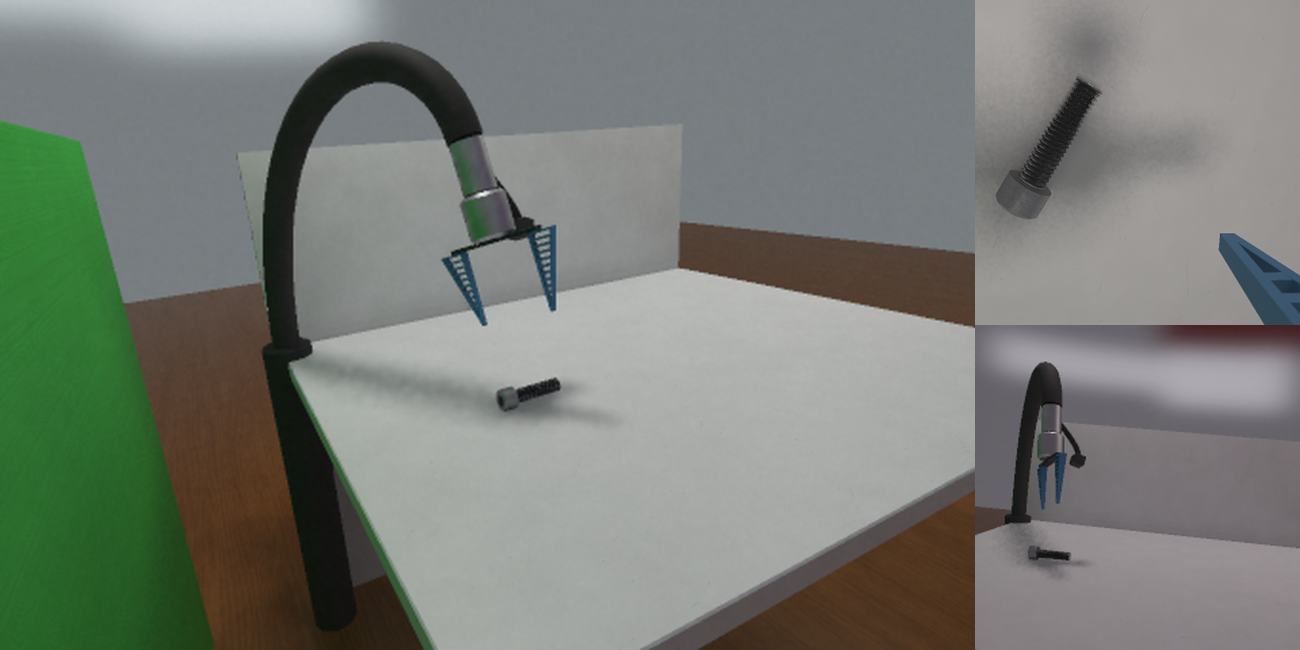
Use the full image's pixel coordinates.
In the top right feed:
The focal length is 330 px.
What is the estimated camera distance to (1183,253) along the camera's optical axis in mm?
295

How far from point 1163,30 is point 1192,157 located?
0.099 m

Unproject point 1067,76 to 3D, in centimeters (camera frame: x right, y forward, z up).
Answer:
(-4.7, 21.2, 5.7)

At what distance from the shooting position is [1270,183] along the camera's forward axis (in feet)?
1.011

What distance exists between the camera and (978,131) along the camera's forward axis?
0.201 m

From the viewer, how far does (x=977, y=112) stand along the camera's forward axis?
19.7 centimetres

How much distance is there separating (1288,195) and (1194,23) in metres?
0.183

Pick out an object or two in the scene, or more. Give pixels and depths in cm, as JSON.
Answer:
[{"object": "bolt", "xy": [1031, 182], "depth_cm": 20.0}]

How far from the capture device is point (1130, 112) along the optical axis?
0.778 feet

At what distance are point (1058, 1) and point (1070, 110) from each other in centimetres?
6.9

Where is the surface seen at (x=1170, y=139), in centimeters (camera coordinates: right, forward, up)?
(2.5, 25.6, 1.8)

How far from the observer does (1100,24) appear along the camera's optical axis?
0.692 feet

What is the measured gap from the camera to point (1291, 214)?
0.330m

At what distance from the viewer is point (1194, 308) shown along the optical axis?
0.320 metres
